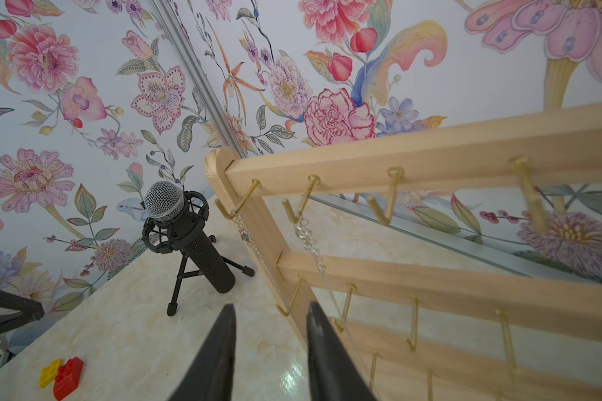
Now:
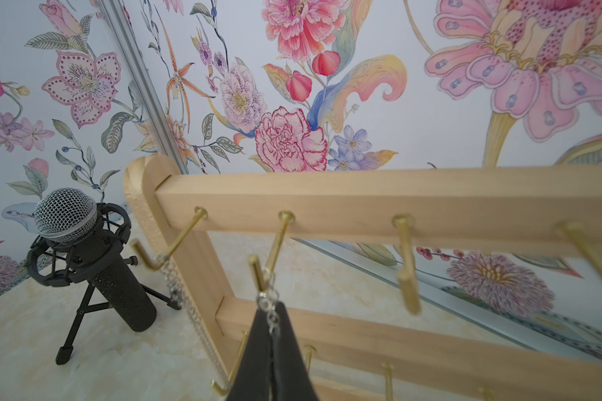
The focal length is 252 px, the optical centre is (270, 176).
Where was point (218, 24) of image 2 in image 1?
[261, 23]
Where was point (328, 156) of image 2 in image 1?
[376, 130]
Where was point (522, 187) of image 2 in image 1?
[481, 136]
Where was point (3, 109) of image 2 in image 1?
[108, 127]
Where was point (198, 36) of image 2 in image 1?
[245, 37]
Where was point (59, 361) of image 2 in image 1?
[169, 314]
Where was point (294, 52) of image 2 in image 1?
[332, 36]
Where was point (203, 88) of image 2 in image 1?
[254, 83]
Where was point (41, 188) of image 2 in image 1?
[140, 186]
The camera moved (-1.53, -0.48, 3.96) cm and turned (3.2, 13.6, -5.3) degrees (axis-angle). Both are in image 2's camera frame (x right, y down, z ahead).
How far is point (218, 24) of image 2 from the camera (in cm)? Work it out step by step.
Same point in image 1: (261, 23)
Lens distortion: small, but non-square pixels can throw off triangulation
Depth by eye ~ 39.4 cm
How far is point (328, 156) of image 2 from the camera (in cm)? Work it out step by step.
Same point in image 1: (376, 130)
Lens distortion: small
With the camera's turn undone = (376, 130) rotated by (-3.2, -13.6, 5.3) degrees = (313, 154)
Parallax in x = 313 - 328 = -15 px
Pixels from centre = 313 - 270 = 43 px
Depth = (focal length * move right - pixels from centre * move ahead) / parallax = (252 * (-1.53) - 43 * 3.96) / (-15) = (-385.56 - 170.28) / (-15) = -555.84 / (-15) = 37.1 cm
